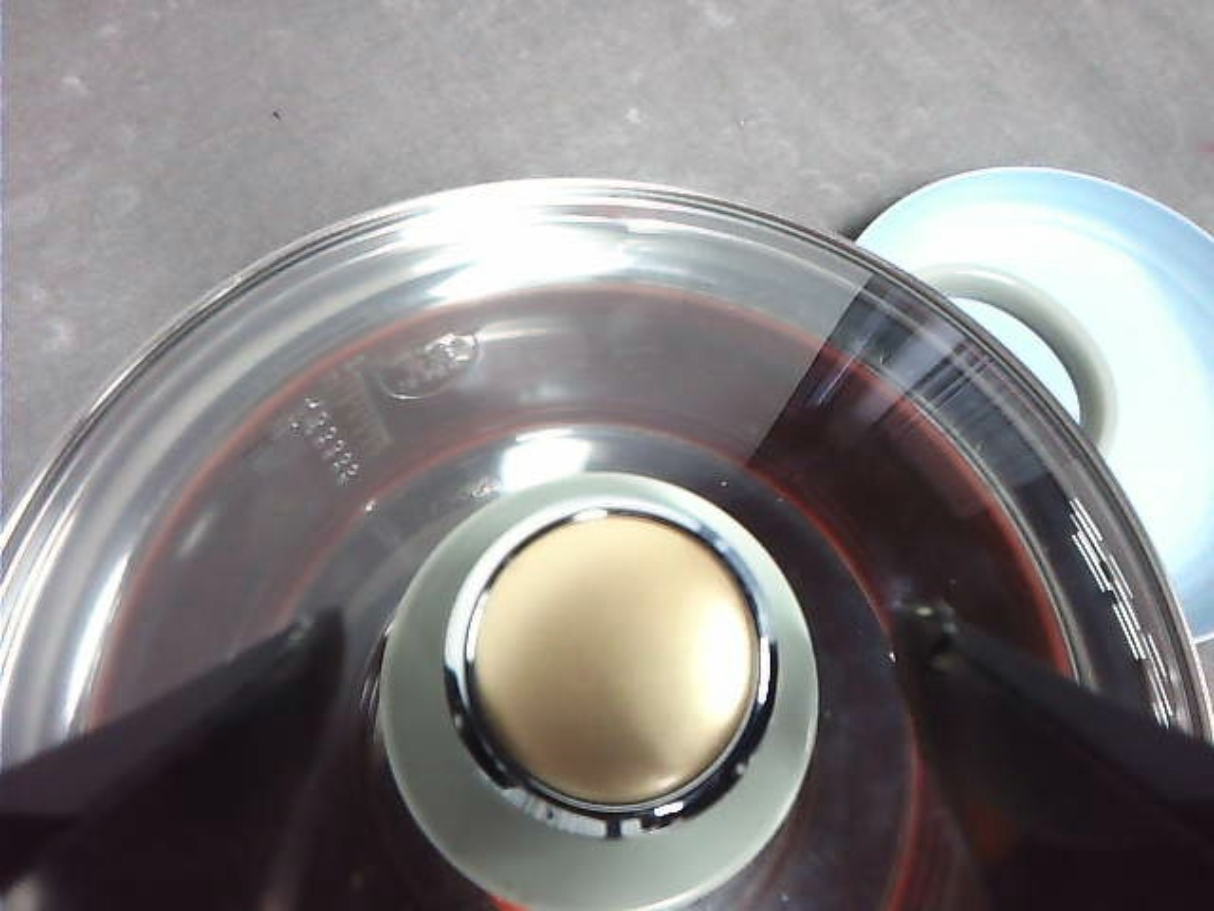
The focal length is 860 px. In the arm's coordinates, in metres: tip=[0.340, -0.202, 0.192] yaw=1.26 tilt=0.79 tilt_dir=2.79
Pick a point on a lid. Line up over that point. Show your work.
Lid: at (570, 380)
Going straight down, the gripper lands at: (620, 630)
Gap right in the image: about -0.010 m
Gap up in the image: about 0.082 m
Image right, in the arm's axes = (cos(yaw), sin(yaw)) = (cos(1.26), sin(1.26)) = (0.306, 0.952)
Image up, in the arm's axes = (-sin(yaw), cos(yaw)) = (-0.952, 0.306)
Move = gap right * image right + gap up * image up = -0.010 * (0.306, 0.952) + 0.082 * (-0.952, 0.306) = (-0.081, 0.016) m
New position = tip + move = (0.340, -0.202) + (-0.081, 0.016) = (0.259, -0.186) m
Distance to move = sqrt((-0.081)^2 + 0.016^2) = 0.083 m
Lined up before the move (within 0.02 m)? 0.083 >= 0.02, so no
